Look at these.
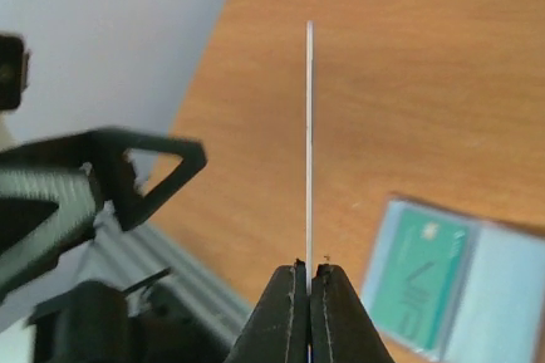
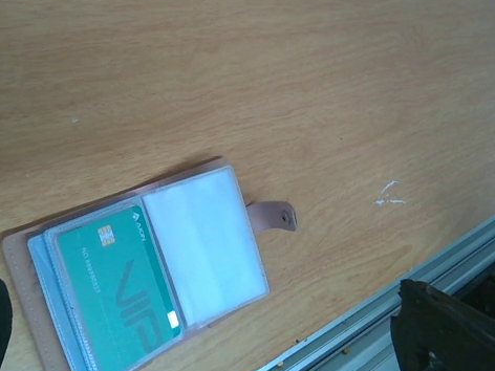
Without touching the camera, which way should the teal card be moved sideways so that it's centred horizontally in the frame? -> right
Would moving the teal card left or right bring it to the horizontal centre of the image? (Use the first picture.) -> left
